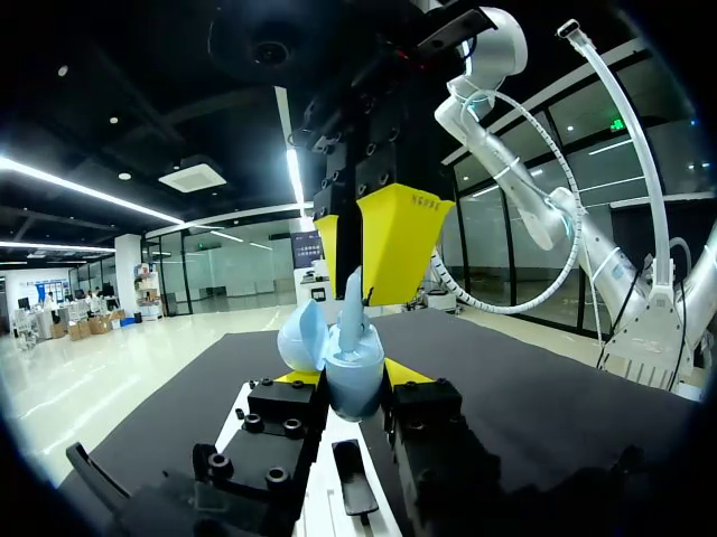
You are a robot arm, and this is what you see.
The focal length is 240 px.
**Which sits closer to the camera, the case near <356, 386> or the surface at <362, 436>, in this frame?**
The case near <356, 386>.

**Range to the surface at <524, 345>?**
Approximately 34 cm.

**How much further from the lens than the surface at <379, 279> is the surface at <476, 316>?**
Approximately 257 cm.

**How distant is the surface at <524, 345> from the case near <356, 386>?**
Approximately 40 cm.

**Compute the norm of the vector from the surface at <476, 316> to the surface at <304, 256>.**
Approximately 306 cm.

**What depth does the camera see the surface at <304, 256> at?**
Approximately 424 cm.

